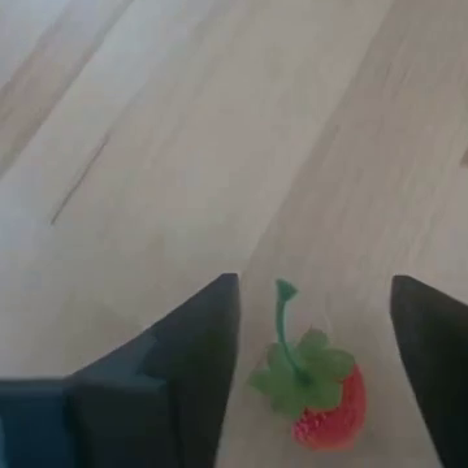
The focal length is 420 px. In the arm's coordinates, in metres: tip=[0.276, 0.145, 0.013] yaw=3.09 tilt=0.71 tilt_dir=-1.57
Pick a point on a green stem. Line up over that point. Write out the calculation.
Green stem: at (281, 317)
Where the gripper would land: (306, 314)
Gap right in the image ~ -0.007 m
Gap up in the image ~ 0.000 m
Image right, in the arm's axes = (cos(yaw), sin(yaw)) = (cos(3.09), sin(3.09)) = (-0.999, 0.052)
Image up, in the arm's axes = (-sin(yaw), cos(yaw)) = (-0.052, -0.999)
Move = gap right * image right + gap up * image up = -0.007 * (-0.999, 0.052) + 0.000 * (-0.052, -0.999) = (0.007, 0.000) m
Goal = tip + move = (0.276, 0.145) + (0.007, 0.000) = (0.283, 0.145) m
Length of the move = sqrt(0.007**2 + 0.000**2) = 0.007 m
Lined up to begin with (within 0.02 m)? 0.007 < 0.02, so yes
